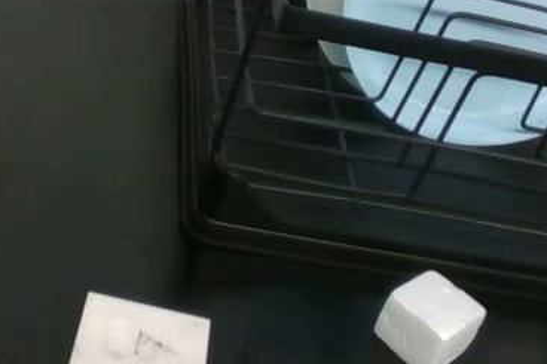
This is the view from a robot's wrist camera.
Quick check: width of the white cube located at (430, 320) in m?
0.045
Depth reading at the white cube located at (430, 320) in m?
0.423
